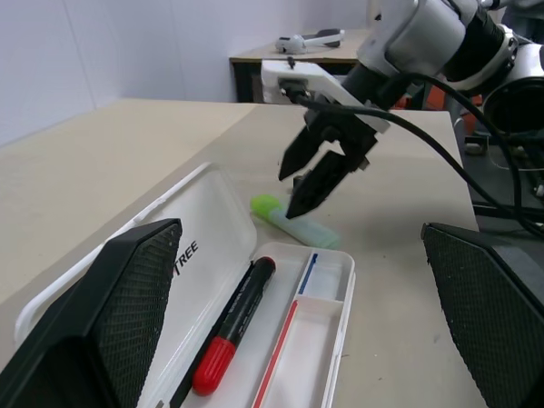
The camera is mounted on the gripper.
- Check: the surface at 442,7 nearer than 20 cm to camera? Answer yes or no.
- No
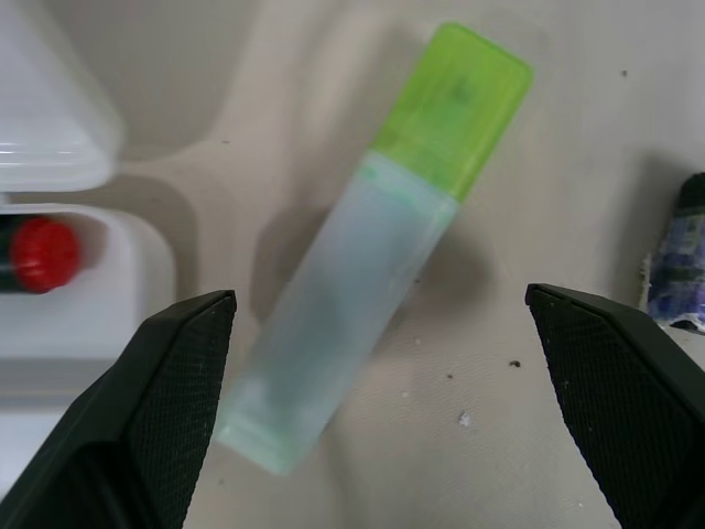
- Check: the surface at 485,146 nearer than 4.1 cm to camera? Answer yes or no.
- No
